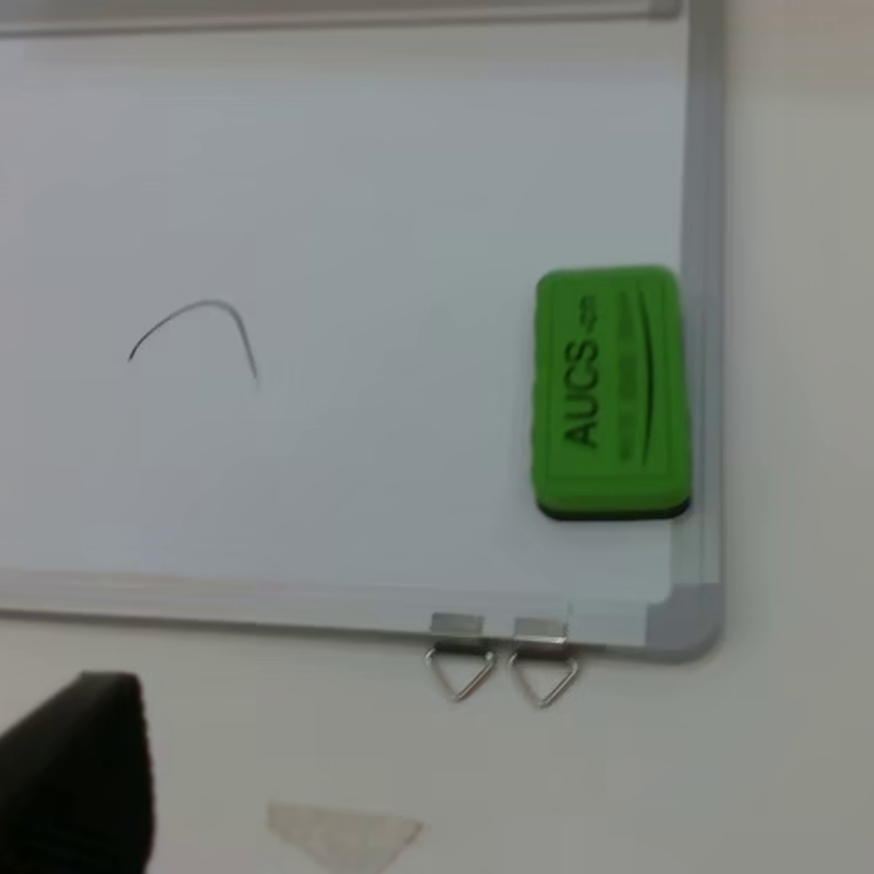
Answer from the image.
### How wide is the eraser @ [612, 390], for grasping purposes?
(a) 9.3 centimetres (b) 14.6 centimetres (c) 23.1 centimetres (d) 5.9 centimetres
d

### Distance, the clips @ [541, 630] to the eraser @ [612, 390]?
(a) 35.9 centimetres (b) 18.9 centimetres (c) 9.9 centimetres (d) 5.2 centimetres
c

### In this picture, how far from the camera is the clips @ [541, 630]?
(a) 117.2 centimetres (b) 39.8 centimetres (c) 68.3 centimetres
b

